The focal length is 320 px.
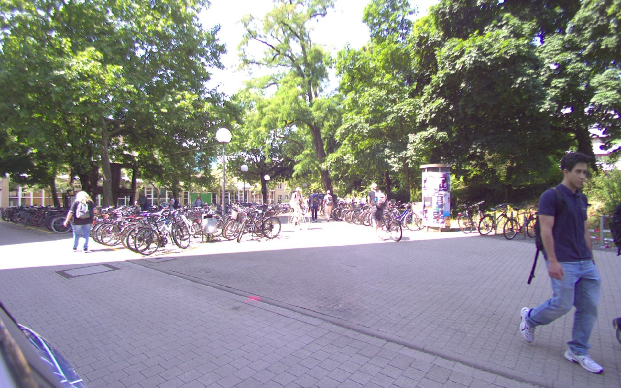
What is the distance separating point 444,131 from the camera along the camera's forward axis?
45.6 feet

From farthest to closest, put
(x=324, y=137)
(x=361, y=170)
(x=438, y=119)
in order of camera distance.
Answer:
(x=324, y=137) → (x=361, y=170) → (x=438, y=119)

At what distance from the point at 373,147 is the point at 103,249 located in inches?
486

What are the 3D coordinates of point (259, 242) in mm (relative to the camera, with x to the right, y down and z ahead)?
(-1386, 1454, 9686)

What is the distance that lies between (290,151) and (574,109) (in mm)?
27546

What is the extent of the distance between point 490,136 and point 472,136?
757 millimetres

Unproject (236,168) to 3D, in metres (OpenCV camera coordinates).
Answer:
(-9.03, -3.04, 41.93)

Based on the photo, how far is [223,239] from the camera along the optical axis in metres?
10.7

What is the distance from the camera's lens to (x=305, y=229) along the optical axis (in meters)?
13.2

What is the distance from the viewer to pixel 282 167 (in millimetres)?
44351

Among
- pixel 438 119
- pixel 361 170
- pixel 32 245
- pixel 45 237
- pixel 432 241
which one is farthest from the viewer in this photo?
pixel 361 170

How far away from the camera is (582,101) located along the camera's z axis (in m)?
12.2

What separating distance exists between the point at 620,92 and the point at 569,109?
10.6 feet

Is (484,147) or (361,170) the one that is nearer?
(484,147)

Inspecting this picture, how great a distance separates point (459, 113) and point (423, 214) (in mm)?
4523

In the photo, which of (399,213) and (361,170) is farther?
(361,170)

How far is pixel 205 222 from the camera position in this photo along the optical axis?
12433 mm

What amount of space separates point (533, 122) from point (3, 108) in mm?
22605

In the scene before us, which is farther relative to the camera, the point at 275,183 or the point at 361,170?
the point at 275,183

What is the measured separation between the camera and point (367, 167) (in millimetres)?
18763

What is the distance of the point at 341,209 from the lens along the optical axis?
62.5ft

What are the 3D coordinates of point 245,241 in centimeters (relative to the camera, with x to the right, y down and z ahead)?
(-187, 145, 993)

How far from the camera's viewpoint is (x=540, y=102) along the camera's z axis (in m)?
11.3
